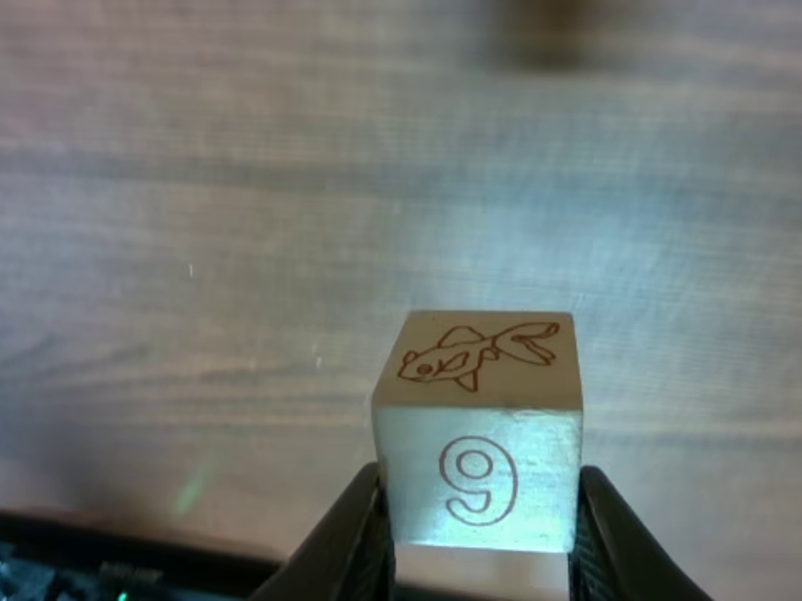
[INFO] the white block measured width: 1.2 inches.
